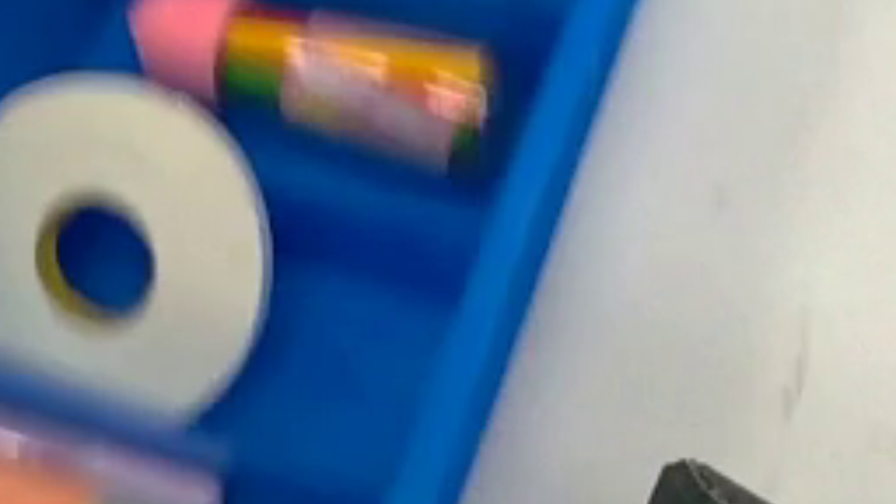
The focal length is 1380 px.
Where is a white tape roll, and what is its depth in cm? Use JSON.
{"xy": [124, 145], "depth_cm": 40.6}
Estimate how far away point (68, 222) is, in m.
0.434
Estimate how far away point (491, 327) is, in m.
0.354
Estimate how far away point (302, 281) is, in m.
0.451
